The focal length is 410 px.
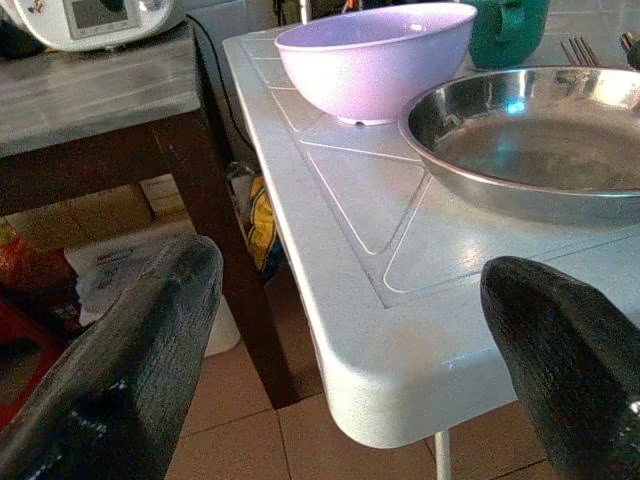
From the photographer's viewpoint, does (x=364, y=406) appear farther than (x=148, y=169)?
No

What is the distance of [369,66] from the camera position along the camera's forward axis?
0.243m

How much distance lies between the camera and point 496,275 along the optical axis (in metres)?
0.095

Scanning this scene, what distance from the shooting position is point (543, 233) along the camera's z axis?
173 mm

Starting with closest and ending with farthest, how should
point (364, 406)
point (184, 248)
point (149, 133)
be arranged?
point (184, 248)
point (364, 406)
point (149, 133)

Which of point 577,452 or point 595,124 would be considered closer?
point 577,452

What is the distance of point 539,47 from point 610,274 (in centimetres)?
31.9

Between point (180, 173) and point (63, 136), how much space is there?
127 mm

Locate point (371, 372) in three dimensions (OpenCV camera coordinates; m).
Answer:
(0.016, 0.044, 0.134)

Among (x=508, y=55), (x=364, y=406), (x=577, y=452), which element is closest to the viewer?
(x=577, y=452)

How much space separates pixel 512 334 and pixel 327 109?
9.51 inches

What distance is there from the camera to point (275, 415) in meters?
0.897

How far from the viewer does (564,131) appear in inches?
9.47

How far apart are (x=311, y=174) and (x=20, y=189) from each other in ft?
1.327

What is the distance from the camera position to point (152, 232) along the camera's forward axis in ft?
3.276

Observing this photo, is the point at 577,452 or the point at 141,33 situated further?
the point at 141,33

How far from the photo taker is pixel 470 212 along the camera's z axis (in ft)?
0.638

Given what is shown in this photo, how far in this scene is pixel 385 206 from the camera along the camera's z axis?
8.30 inches

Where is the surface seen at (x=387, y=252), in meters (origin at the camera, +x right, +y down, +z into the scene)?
(0.028, 0.006, 0.181)

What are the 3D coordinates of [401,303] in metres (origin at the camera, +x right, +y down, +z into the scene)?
(0.030, 0.025, 0.155)

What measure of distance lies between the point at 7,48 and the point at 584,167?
1060mm

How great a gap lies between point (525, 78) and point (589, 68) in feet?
0.116

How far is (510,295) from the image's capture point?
89mm
